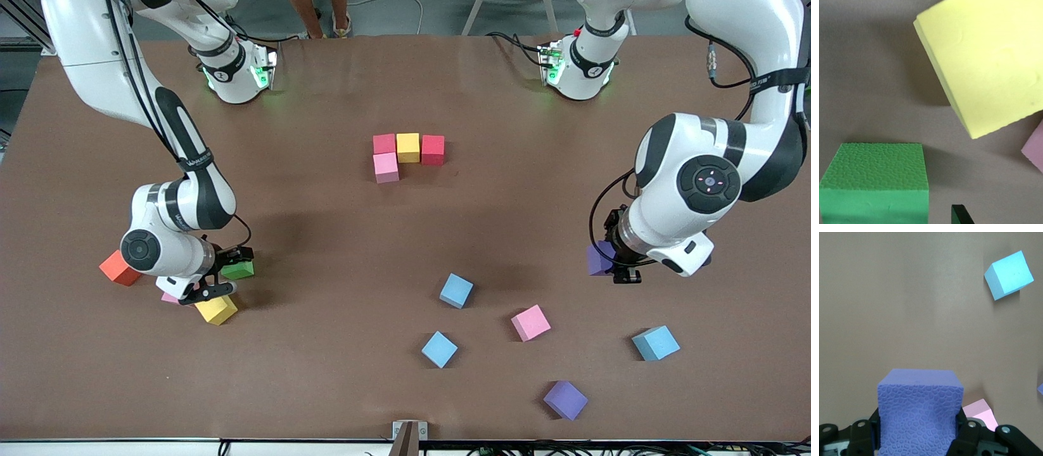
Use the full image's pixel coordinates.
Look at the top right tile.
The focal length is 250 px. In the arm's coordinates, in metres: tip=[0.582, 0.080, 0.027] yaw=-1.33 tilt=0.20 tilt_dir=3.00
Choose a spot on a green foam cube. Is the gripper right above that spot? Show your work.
Green foam cube: at (873, 205)
Going straight down, the gripper lands at: (879, 209)
Gap right in the picture ≈ 0.001 m
Gap up in the picture ≈ 0.024 m
Picture right, in the arm's axes = (cos(yaw), sin(yaw)) = (cos(-1.33), sin(-1.33)) = (0.238, -0.971)
Picture up, in the arm's axes = (-sin(yaw), cos(yaw)) = (0.971, 0.238)
Move = gap right · picture right + gap up · picture up = 0.001 · (0.238, -0.971) + 0.024 · (0.971, 0.238) = (0.024, 0.005) m
New position = tip + move = (0.582, 0.080) + (0.024, 0.005) = (0.606, 0.085) m
Distance to move = √(0.024² + 0.005²) = 0.025 m
Lined up (within 0.02 m)? 0.025 ≥ 0.02, so no
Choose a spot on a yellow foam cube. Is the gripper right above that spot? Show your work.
Yellow foam cube: at (1007, 50)
Going straight down, the gripper lands at: (879, 209)
Gap right in the picture ≈ 0.060 m
Gap up in the picture ≈ 0.103 m
Picture right, in the arm's axes = (cos(yaw), sin(yaw)) = (cos(-1.33), sin(-1.33)) = (0.238, -0.971)
Picture up, in the arm's axes = (-sin(yaw), cos(yaw)) = (0.971, 0.238)
Move = gap right · picture right + gap up · picture up = 0.060 · (0.238, -0.971) + 0.103 · (0.971, 0.238) = (0.114, -0.034) m
New position = tip + move = (0.582, 0.080) + (0.114, -0.034) = (0.696, 0.046) m
Distance to move = √(0.114² + (-0.034)²) = 0.119 m
Lined up (within 0.02 m)? 0.119 ≥ 0.02, so no
